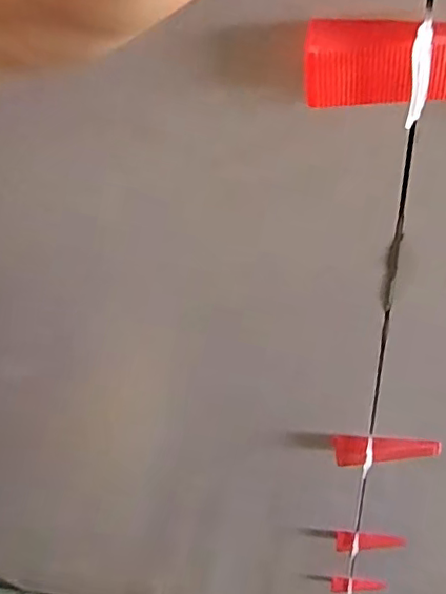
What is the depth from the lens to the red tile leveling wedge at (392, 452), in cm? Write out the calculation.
Edge pixels: (333, 451), (441, 451)
Real span parallel to the image plane ≈ 7.5 cm
Span in pixels = 441 − 333 = 108 px
Focal length ≈ 600 px
Depth = focal length × real span / span in pixels = 600 × 7.5 / 108 = 41.7 cm
